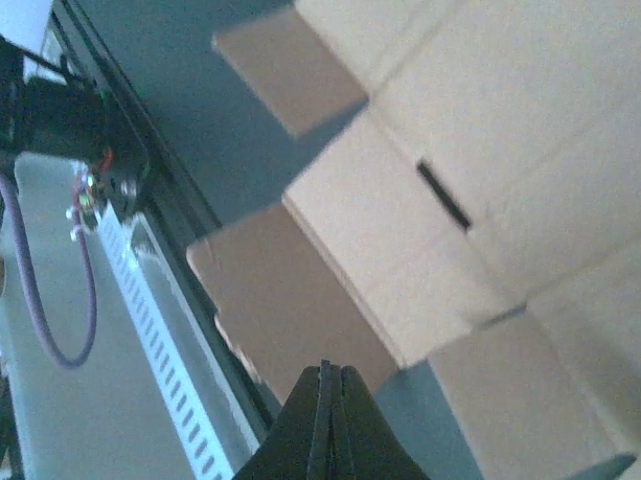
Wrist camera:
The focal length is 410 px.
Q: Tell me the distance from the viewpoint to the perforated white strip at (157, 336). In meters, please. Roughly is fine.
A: 0.30m from the camera.
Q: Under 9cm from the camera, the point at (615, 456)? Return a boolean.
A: False
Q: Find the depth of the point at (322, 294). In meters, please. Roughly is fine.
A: Approximately 0.17m.
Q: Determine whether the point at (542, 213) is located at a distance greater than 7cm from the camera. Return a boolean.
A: True
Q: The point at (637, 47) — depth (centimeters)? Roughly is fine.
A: Its depth is about 12cm.
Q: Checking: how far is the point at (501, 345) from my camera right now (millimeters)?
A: I'd say 139mm.
